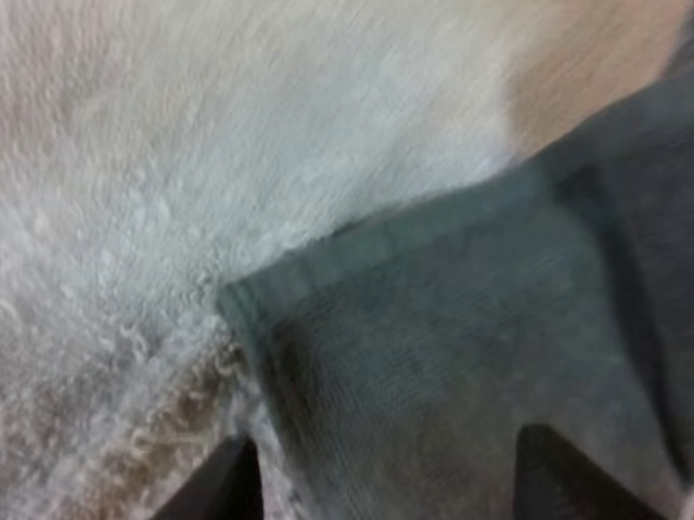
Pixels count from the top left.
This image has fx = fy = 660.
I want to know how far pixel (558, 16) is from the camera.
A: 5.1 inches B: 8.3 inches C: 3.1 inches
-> B
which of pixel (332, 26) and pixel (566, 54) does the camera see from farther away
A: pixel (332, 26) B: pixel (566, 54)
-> B
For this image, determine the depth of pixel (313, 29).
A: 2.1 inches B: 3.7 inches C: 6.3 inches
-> C
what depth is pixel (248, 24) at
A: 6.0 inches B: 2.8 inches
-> A
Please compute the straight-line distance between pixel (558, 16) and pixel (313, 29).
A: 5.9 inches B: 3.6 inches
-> B
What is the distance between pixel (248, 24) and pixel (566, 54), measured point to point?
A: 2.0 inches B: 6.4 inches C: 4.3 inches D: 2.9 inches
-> C
